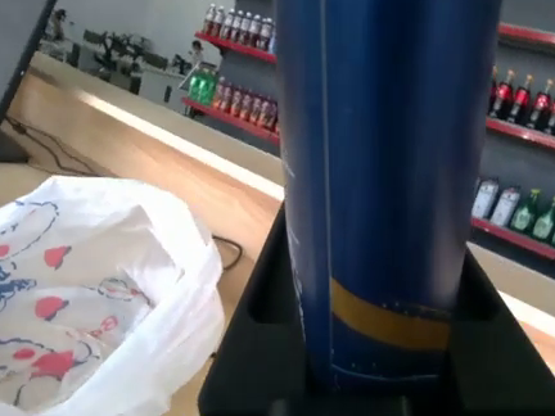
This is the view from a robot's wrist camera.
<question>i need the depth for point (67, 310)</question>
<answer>~19.1 inches</answer>
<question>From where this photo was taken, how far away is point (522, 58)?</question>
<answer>~76.3 inches</answer>
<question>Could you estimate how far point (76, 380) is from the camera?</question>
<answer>~16.0 inches</answer>
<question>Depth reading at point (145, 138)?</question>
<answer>~33.6 inches</answer>
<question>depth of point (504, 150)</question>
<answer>~78.2 inches</answer>
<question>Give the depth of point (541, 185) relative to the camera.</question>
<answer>~74.7 inches</answer>
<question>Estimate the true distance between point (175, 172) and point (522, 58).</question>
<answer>~75.1 inches</answer>
